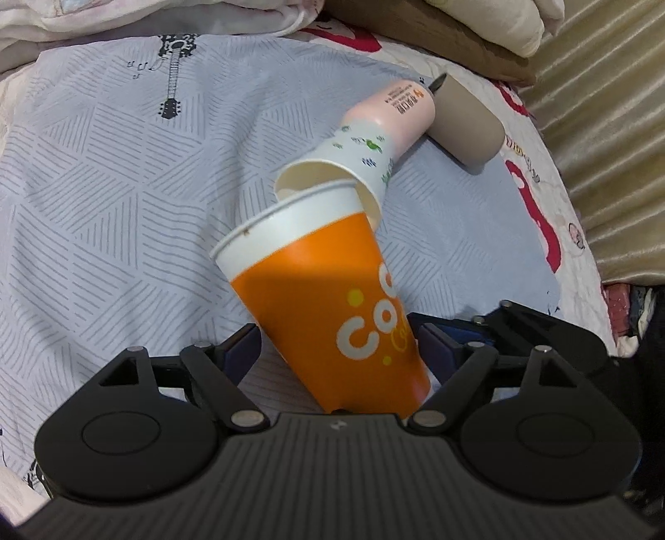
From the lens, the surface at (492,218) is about 35 cm away.
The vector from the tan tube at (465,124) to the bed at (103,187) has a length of 34 cm.
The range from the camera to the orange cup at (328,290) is 12 cm.
